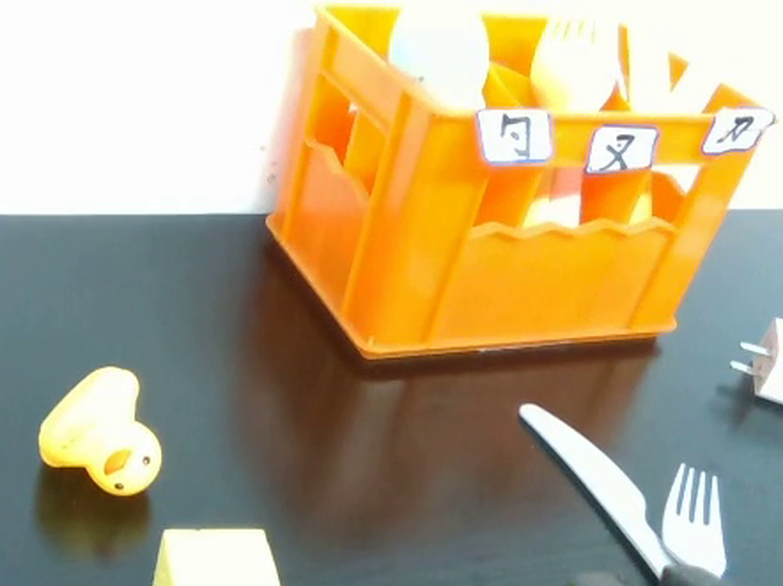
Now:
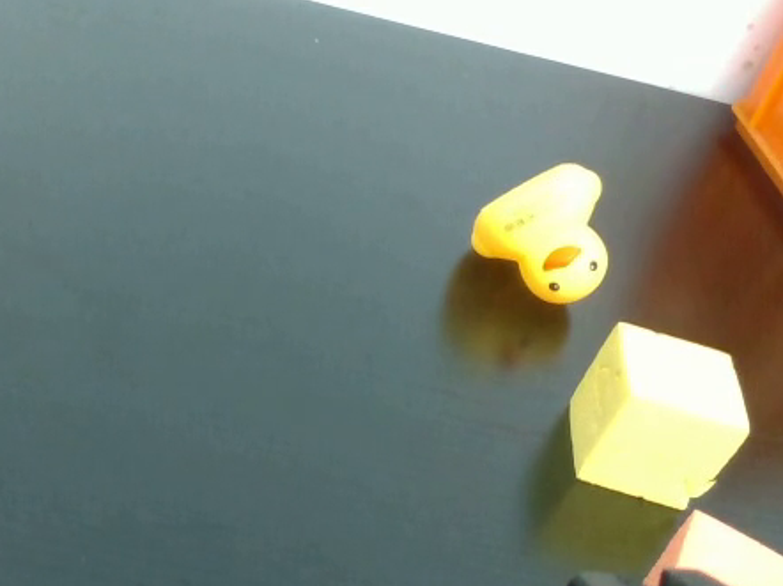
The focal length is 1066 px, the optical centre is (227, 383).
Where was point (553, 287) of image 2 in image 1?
[118, 487]
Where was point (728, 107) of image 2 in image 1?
[265, 219]
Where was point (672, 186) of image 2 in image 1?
[224, 322]
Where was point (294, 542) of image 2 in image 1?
out of view
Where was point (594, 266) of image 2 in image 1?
[147, 460]
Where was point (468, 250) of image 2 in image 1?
[42, 462]
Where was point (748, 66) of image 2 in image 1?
[272, 179]
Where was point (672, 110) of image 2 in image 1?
[217, 236]
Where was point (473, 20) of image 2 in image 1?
[20, 196]
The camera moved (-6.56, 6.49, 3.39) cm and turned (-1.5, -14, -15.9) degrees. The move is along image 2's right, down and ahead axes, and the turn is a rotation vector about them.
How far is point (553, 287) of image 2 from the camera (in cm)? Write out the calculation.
Same point in image 1: (118, 487)
Lens distortion: small
Corrected for the turn = (118, 487) rotated by (1.5, 14, 15.9) degrees = (356, 462)
Disparity in x = 356 - 553 = -197 px
Pixels from centre = 356 - 227 = 129 px
Depth = (focal length × move right - pixels from centre × move ahead) / disparity = (1066 × (-6.56) - 129 × 3.39) / (-197) = (-6992.96 - 437.31) / (-197) = -7430.27 / (-197) = 37.7 cm
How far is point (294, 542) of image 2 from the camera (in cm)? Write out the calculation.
Same point in image 1: out of view, so can't triangulate
Depth by eye ≈ 28.3 cm
